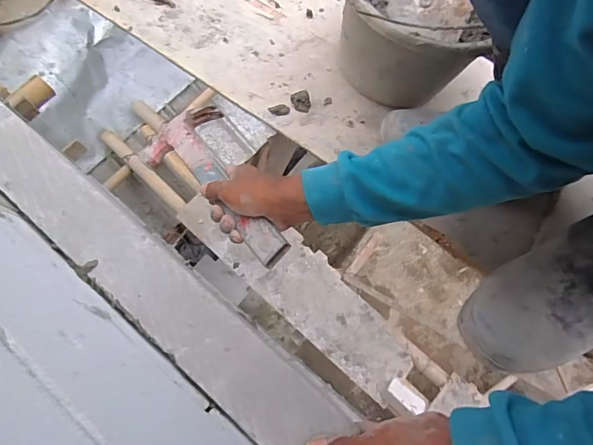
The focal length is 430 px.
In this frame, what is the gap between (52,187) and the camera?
0.49m

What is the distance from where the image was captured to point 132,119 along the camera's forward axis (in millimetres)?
2455

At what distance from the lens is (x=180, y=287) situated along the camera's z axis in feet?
1.54

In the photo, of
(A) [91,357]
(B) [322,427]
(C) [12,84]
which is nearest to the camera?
(A) [91,357]

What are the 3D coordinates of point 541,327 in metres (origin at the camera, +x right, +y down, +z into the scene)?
(0.243, 0.101, 0.450)

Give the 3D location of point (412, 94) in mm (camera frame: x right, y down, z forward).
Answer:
(148, -166, 538)

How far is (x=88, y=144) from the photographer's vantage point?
2.31 metres

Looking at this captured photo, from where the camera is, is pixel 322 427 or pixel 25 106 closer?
pixel 322 427

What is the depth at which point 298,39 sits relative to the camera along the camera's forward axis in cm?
59.9

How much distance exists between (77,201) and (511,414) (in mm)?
481

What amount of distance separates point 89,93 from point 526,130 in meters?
2.43

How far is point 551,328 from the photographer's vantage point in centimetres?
45.2

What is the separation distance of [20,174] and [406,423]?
494mm

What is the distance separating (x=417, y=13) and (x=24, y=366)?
52.2 centimetres

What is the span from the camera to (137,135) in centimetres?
248.0

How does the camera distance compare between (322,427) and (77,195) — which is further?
(77,195)

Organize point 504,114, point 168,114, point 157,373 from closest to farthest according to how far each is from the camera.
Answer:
1. point 504,114
2. point 157,373
3. point 168,114

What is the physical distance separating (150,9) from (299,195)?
14.82 inches

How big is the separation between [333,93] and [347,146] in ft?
0.28

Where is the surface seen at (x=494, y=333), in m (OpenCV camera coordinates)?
(0.190, 0.104, 0.435)

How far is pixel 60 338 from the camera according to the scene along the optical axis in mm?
282

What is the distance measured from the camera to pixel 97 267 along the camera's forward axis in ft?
1.54

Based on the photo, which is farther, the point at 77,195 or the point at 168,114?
the point at 168,114
